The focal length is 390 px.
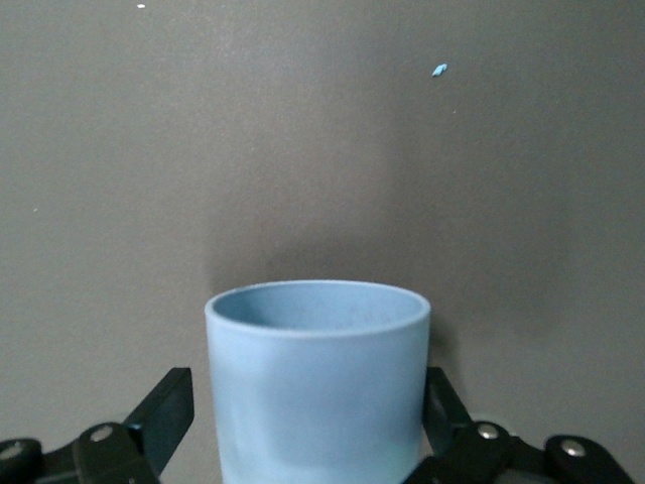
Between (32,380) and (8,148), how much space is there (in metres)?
0.120

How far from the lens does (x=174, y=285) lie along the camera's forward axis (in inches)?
7.49

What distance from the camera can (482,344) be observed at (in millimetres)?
177

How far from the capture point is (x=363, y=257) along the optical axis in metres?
0.183

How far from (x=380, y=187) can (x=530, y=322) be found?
0.092 meters

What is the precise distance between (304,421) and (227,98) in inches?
5.99

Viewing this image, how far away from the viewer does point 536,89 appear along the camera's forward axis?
0.180 metres

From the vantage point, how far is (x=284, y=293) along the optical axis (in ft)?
0.566

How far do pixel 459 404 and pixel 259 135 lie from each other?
0.144 meters

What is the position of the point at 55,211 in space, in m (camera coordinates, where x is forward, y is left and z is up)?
(0.197, 0.137, 0.016)

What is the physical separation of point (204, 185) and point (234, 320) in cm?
7.2

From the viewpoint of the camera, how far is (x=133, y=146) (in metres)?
0.195

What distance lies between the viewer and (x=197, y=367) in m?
0.188

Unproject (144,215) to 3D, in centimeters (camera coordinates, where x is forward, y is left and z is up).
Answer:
(19.3, 9.0, 1.4)

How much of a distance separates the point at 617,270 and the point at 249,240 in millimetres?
169

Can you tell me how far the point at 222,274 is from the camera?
7.42 inches

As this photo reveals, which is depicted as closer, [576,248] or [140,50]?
[576,248]

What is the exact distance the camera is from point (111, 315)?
0.192 meters

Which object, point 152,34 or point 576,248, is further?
point 152,34

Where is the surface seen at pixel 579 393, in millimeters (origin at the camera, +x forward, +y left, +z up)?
(173, -114, -67)
